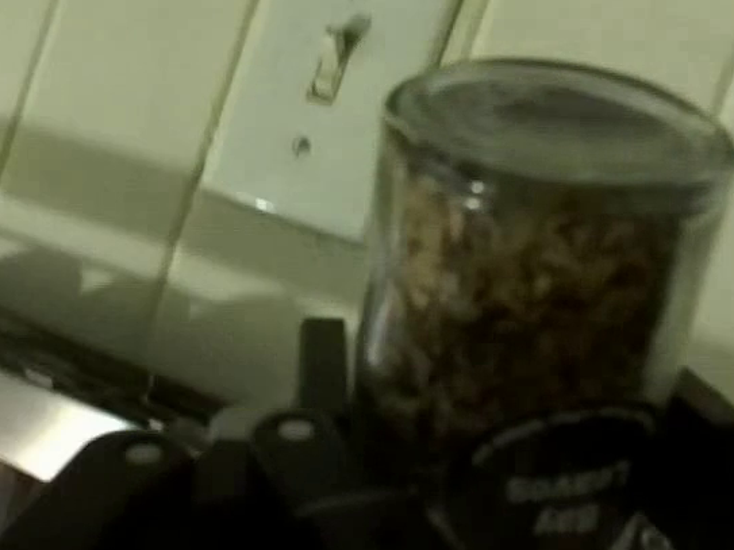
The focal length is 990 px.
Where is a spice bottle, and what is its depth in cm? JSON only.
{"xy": [556, 170], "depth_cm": 11.2}
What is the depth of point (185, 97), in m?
0.373
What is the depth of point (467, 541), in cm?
13.0
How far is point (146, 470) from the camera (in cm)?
11.3
